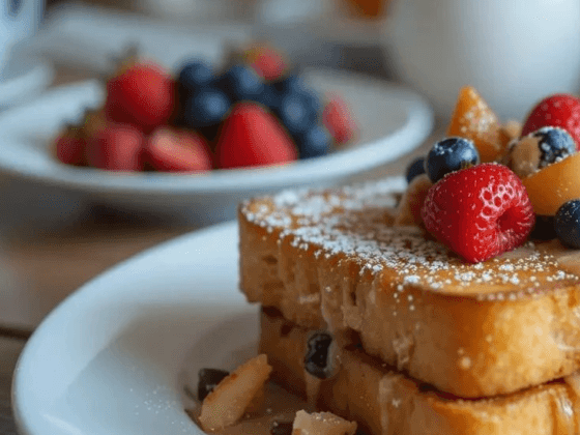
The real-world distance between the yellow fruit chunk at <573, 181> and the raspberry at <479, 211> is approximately 3 cm.
